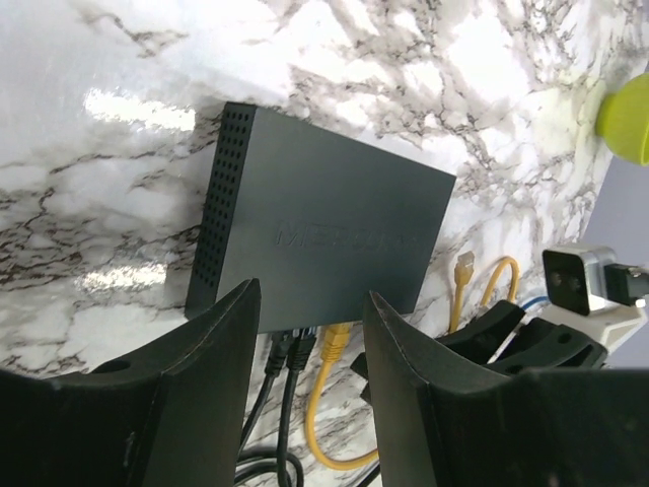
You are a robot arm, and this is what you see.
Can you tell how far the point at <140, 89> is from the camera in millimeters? 145 millimeters or so.
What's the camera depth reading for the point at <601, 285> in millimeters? The depth is 238 millimeters.
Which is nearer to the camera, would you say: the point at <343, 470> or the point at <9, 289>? It looks like the point at <9, 289> is nearer.
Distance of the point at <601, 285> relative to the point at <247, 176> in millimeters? Roughly 220 millimeters in a straight line.
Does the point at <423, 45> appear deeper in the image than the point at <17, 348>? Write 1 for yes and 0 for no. 1
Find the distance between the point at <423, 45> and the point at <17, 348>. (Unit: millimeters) Somewhere around 252 millimeters.
